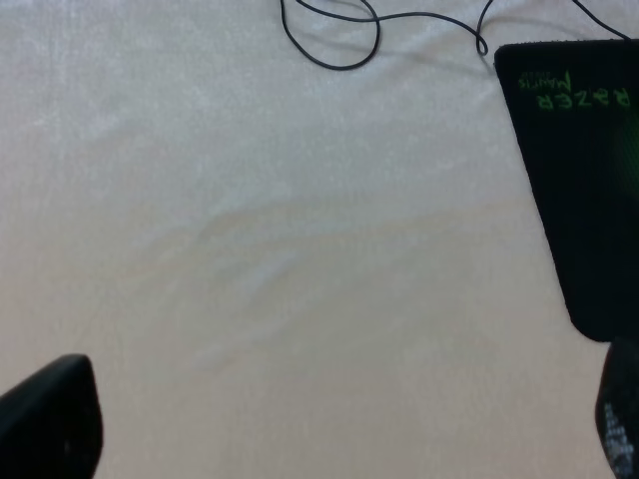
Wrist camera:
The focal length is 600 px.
If I drew a straight line from the spot at (173, 258) to the spot at (596, 126), how long would it be (cm)?
Answer:
It comes to 31.3cm.
Farther one, the spot at (596, 126) or the spot at (389, 315)?
Answer:
The spot at (596, 126) is the more distant one.
Tell me how far it is between the spot at (389, 315) and the spot at (52, 44). (Unit: cm)
Answer:
Around 32.9cm.
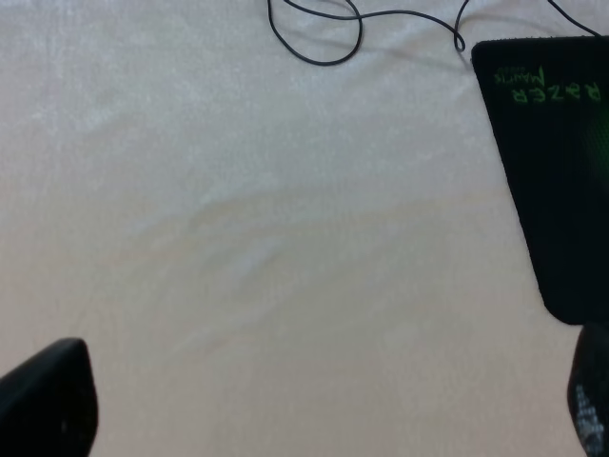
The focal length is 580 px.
If I drew a straight line from the spot at (270, 318) to the spot at (281, 204), how long would it be (cm)?
Answer:
It comes to 8.3cm.
Farther one, the spot at (489, 29) or the spot at (270, 318)?
Answer:
The spot at (489, 29) is the more distant one.
Tell me how far it is between the spot at (49, 129) and the spot at (350, 129). (Unit: cm)
Answer:
Around 21.8cm.
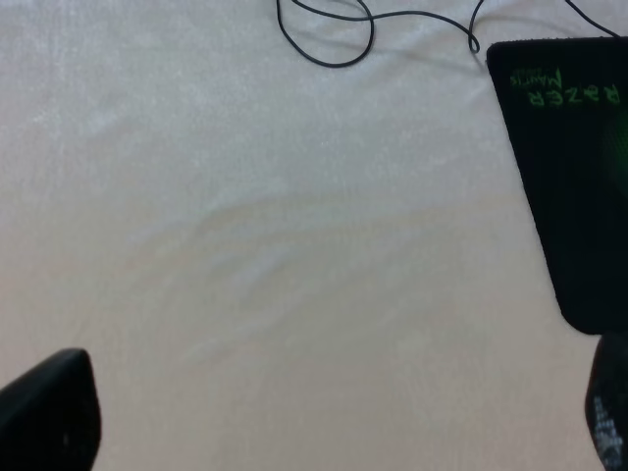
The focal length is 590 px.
If I drew a straight line from the spot at (613, 374) to the spot at (28, 303), how long would it be (cm)?
Answer:
It comes to 33.1cm.
Farther one, the spot at (613, 374) or the spot at (28, 303)?
Answer:
The spot at (28, 303) is the more distant one.
Tell me how far it is between the spot at (605, 370) and the spot at (287, 229). (Unit: cm)
Answer:
Around 28.1cm.
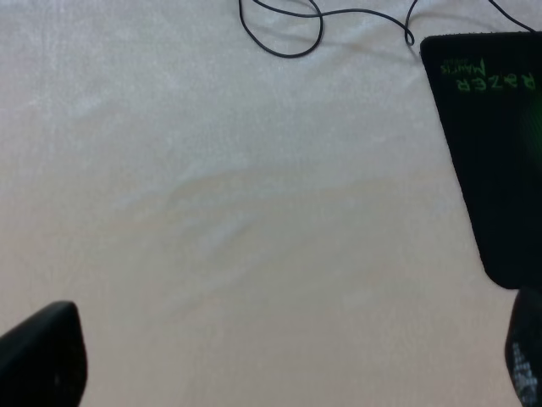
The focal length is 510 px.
If I drew a straight line from the spot at (258, 394) to the spot at (306, 14), how long would it be (cm)?
Answer:
It comes to 34.6cm.
Farther one, the spot at (306, 14) or the spot at (258, 394)?
Answer:
The spot at (306, 14) is the more distant one.
Tell me how far it is between the spot at (33, 258) and the spot at (257, 181). (Unit: cm)
Answer:
Around 16.7cm.
